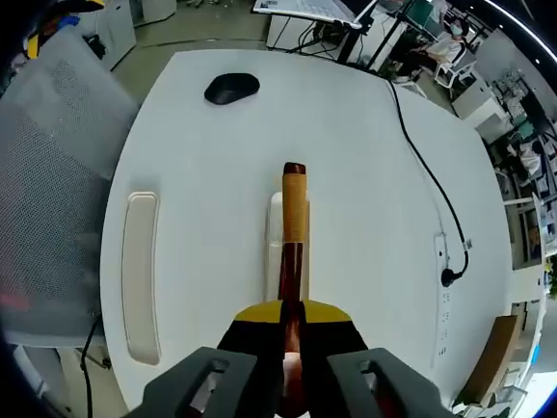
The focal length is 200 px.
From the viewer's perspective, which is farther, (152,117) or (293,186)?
(152,117)

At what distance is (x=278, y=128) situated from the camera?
0.32 m

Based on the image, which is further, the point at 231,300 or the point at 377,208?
the point at 377,208

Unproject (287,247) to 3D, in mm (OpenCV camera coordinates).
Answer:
(6, 23, 123)

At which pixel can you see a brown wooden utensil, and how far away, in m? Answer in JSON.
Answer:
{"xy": [293, 217], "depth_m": 0.126}

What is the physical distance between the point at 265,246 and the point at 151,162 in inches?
8.58

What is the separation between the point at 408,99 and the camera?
44.3 cm

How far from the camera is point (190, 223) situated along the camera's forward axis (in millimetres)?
252

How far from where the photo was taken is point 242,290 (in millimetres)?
238

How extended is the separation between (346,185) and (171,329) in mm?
333

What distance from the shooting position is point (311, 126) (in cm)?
33.3

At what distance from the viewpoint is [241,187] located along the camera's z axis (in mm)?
279

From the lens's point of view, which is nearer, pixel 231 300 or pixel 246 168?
pixel 231 300

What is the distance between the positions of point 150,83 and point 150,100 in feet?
5.14

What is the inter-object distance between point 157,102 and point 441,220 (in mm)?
623

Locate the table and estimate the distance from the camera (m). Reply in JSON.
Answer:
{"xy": [210, 159], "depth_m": 0.284}

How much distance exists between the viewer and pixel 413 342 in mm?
243

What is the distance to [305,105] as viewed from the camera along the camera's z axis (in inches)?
13.72

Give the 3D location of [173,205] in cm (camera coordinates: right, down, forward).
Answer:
(-14.4, -0.5, 25.5)
